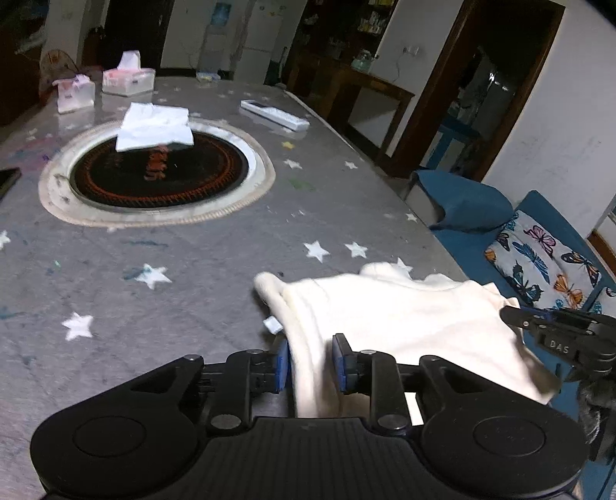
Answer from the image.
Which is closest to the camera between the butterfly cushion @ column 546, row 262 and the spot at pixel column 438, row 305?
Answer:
spot at pixel column 438, row 305
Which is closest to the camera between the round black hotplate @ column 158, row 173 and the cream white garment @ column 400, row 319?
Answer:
cream white garment
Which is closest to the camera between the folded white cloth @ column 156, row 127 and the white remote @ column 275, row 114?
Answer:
folded white cloth
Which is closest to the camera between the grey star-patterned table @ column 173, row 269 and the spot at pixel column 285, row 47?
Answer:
grey star-patterned table @ column 173, row 269
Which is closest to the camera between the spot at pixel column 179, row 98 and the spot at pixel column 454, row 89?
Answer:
spot at pixel column 179, row 98
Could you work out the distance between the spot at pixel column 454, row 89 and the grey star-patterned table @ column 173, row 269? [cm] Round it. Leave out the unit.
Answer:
260
